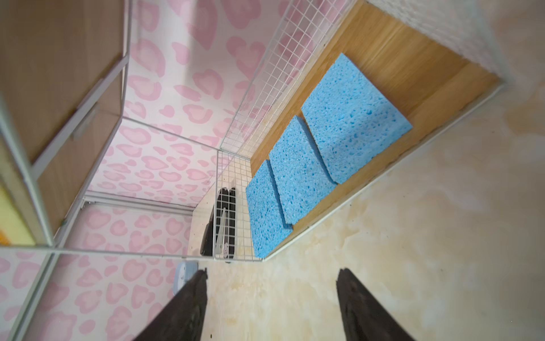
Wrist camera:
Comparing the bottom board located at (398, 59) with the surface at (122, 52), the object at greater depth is the surface at (122, 52).
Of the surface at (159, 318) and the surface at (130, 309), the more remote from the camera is the surface at (130, 309).
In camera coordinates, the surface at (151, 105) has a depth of 43.0 centimeters.
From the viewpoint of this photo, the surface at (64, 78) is 13.8 centimeters away.
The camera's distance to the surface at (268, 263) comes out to 29.3 centimeters.
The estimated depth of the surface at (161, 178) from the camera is 67.7 centimeters.
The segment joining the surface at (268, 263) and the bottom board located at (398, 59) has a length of 28.3 centimeters.
